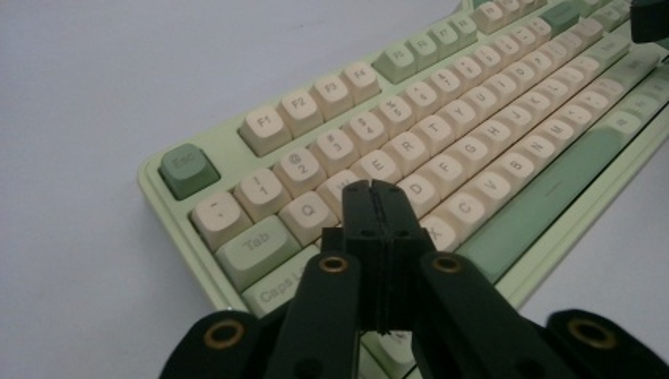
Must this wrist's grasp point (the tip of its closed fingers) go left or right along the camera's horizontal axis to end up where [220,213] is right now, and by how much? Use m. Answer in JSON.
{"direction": "left", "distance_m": 0.053}

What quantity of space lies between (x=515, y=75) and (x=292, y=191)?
14.6cm

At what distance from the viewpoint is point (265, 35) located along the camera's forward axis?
0.26 metres

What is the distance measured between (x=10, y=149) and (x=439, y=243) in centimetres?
22.7

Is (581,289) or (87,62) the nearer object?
(581,289)

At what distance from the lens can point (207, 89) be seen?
8.65 inches

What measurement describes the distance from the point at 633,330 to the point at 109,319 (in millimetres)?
219

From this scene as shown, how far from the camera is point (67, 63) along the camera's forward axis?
0.745ft

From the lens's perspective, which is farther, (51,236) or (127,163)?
(127,163)

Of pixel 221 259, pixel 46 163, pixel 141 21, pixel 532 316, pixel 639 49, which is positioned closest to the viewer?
pixel 221 259

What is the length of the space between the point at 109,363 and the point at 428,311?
0.13 m

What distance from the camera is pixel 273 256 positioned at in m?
0.12

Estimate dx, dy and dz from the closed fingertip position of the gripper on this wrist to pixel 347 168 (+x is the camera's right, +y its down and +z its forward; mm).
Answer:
(-4, -17, 39)

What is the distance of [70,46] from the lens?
0.24m

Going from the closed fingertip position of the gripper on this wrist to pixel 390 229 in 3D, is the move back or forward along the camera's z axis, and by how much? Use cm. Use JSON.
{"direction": "back", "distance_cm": 3.6}

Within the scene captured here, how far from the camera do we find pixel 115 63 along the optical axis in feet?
0.75

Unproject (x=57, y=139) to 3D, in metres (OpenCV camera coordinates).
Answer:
(-0.155, -0.028, 0.190)

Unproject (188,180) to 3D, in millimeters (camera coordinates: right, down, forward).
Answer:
(-58, -4, 135)

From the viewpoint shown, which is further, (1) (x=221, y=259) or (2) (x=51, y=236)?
(2) (x=51, y=236)

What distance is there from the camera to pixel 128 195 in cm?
17.2

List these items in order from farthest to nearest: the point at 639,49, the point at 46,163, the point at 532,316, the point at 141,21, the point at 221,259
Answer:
the point at 141,21
the point at 639,49
the point at 46,163
the point at 532,316
the point at 221,259

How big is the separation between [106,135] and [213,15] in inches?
5.32

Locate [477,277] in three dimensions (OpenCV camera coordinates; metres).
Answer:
(0.027, 0.017, 0.066)

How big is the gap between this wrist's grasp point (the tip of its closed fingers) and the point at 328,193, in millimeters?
30

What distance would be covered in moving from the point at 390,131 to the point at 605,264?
0.12m

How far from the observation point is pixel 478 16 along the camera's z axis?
0.723 feet

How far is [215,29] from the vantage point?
0.846ft
